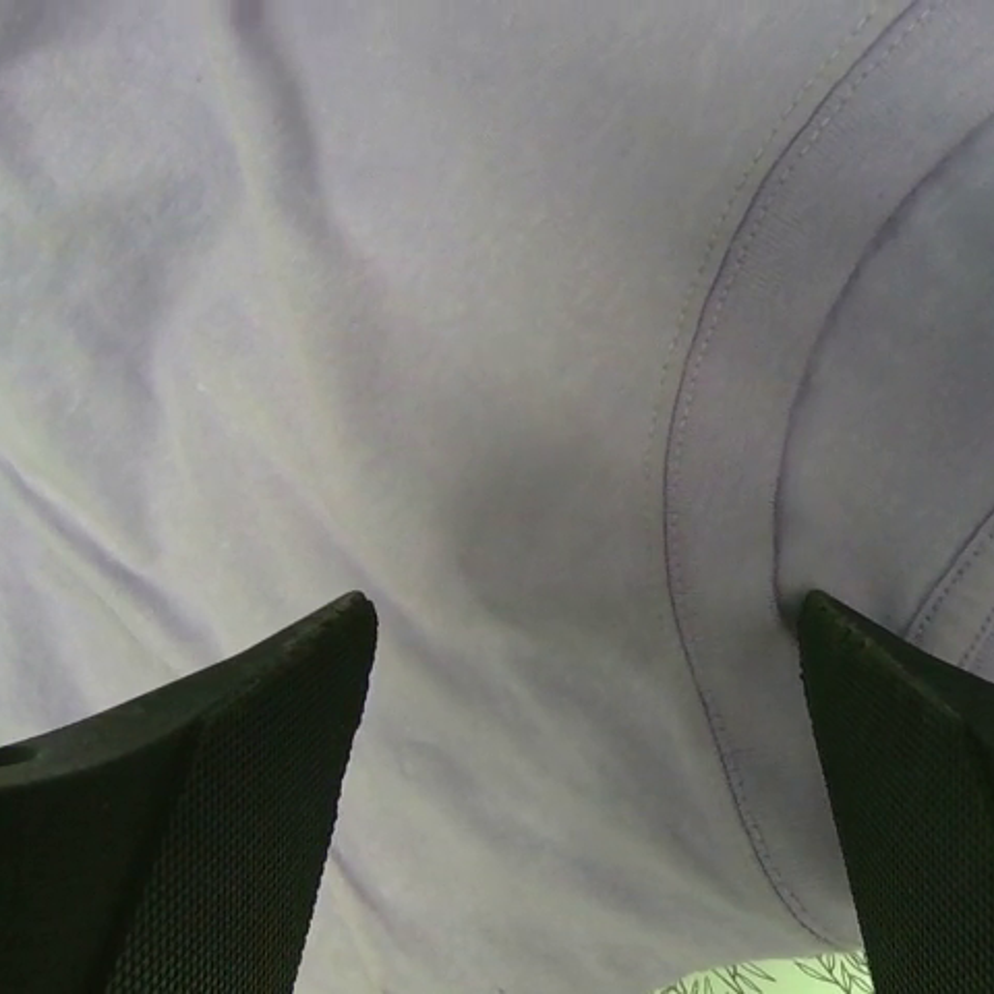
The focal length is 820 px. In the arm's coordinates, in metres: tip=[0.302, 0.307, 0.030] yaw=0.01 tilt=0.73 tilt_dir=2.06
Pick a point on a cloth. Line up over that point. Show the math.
Cloth: pixel (576, 330)
Spot straight below the gripper: (618, 583)
Gap right in the image: about -0.009 m
Gap up in the image: about 0.049 m
Image right, in the arm's axes = (cos(yaw), sin(yaw)) = (cos(0.01), sin(0.01)) = (1.000, 0.010)
Image up, in the arm's axes = (-sin(yaw), cos(yaw)) = (-0.010, 1.000)
Move = gap right * image right + gap up * image up = -0.009 * (1.000, 0.010) + 0.049 * (-0.010, 1.000) = (-0.009, 0.049) m
Goal = tip + move = (0.302, 0.307) + (-0.009, 0.049) = (0.293, 0.356) m
Length of the move = sqrt((-0.009)^2 + 0.049^2) = 0.050 m
Already lined up (within 0.02 m)? 0.050 >= 0.02, so no
